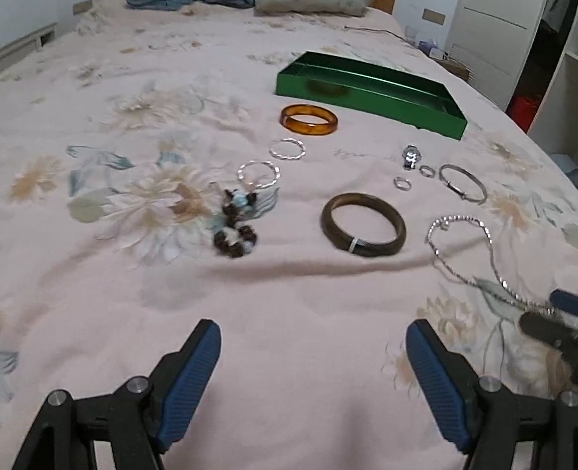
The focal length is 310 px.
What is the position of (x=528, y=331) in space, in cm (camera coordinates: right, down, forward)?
(17.0, 6.9, 16.1)

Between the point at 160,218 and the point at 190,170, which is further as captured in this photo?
the point at 190,170

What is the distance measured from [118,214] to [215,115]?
200 mm

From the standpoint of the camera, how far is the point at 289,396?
158mm

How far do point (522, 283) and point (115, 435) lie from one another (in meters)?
0.315

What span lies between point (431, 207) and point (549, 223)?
19.0 cm

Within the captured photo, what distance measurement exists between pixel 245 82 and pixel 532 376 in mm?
541

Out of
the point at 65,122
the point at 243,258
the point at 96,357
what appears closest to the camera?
the point at 96,357

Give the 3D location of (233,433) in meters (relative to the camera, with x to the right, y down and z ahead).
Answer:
(-0.033, 0.108, 0.140)

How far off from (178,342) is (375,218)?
0.191 m

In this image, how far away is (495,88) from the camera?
126.0 cm

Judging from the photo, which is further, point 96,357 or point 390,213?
point 390,213

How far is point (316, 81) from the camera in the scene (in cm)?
41.1

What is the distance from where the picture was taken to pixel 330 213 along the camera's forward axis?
25.6 centimetres

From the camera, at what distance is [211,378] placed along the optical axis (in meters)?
0.160

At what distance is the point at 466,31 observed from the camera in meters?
1.405

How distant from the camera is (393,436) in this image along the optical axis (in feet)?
0.466

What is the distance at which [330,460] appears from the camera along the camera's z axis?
5.23 inches

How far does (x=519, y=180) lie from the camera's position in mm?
347

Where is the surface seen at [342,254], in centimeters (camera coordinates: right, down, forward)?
(4.1, 1.5, 23.0)

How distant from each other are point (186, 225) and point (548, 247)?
14.98 inches

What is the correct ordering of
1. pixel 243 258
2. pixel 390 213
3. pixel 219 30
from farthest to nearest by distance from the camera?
pixel 219 30
pixel 390 213
pixel 243 258

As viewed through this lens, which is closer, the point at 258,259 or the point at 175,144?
the point at 258,259
